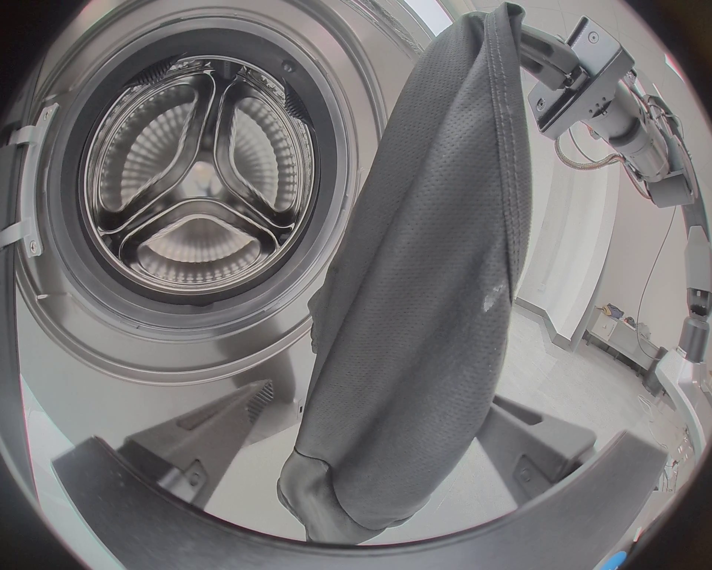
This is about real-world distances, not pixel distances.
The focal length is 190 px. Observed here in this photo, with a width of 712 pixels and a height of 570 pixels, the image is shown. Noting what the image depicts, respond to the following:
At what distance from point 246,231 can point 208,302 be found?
27.2 cm

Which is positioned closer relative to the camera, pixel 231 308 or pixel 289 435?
pixel 231 308

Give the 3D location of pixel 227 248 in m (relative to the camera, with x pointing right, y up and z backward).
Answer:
(-0.306, 0.085, -0.403)

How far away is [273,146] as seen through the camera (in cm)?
38.2

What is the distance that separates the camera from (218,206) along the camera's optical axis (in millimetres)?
352

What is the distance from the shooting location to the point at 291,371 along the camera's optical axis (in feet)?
0.93

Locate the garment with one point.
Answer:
(430, 259)

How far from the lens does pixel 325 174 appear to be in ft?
0.75

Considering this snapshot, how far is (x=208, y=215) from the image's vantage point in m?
0.34

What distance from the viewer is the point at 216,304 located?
20.7 cm

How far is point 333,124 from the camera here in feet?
0.59

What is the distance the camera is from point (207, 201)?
0.33m

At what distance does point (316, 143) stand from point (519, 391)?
100.0 cm

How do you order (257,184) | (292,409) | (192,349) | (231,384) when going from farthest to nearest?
(257,184) → (292,409) → (231,384) → (192,349)

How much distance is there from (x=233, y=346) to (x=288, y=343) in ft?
0.25

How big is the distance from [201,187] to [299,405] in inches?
19.24

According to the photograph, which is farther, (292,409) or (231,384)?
(292,409)

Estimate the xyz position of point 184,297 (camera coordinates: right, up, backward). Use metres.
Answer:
(-0.215, -0.017, -0.193)

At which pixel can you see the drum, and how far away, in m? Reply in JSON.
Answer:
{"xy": [193, 172], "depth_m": 0.281}
